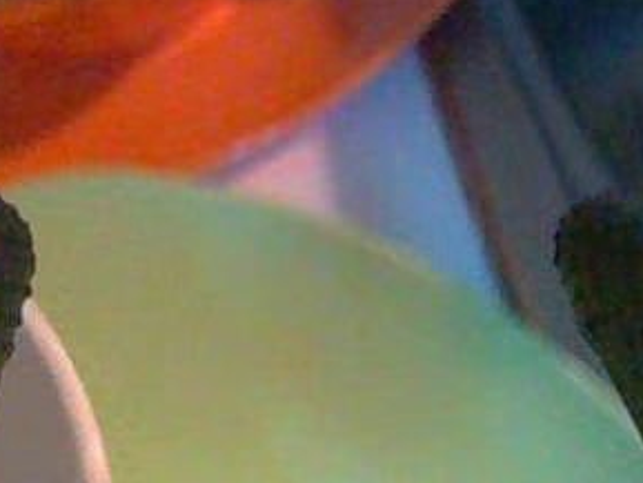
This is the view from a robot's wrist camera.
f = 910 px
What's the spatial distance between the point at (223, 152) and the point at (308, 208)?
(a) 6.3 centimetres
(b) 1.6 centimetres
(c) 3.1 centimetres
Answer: (c)
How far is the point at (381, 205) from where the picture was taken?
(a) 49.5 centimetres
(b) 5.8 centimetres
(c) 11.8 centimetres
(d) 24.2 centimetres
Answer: (d)
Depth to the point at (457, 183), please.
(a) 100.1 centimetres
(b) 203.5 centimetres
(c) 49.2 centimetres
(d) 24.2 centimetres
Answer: (d)
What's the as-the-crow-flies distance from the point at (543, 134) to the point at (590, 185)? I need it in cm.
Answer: 2.2 centimetres
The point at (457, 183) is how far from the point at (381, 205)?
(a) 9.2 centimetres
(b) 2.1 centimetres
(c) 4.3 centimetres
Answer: (b)
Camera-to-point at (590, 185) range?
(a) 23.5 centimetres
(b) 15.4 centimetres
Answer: (a)
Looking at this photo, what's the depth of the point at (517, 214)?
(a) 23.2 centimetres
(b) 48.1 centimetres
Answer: (a)
